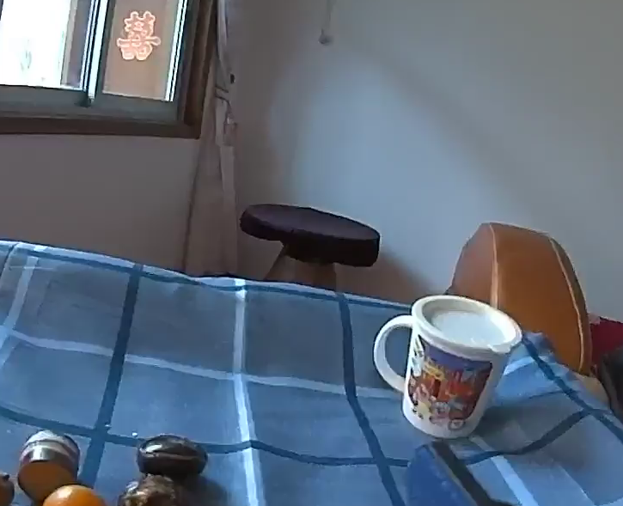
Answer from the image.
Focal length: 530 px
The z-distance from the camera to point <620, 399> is 126 cm.
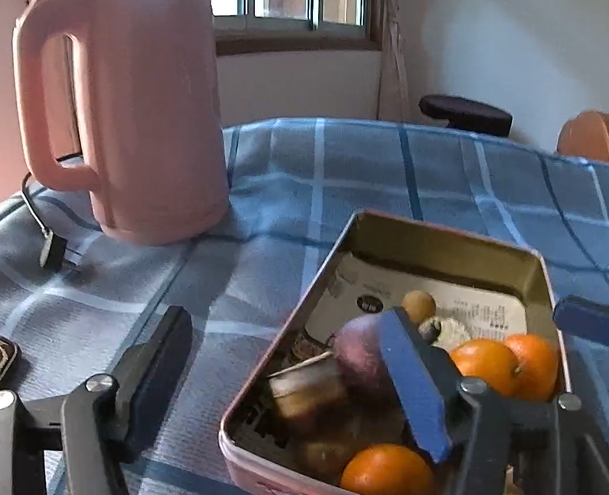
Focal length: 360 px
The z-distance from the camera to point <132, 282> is 24 cm.
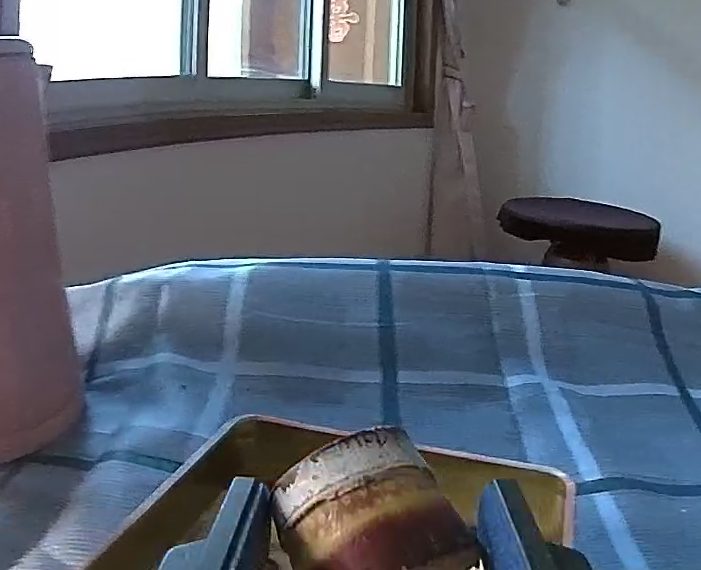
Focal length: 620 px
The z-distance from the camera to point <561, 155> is 254 cm.
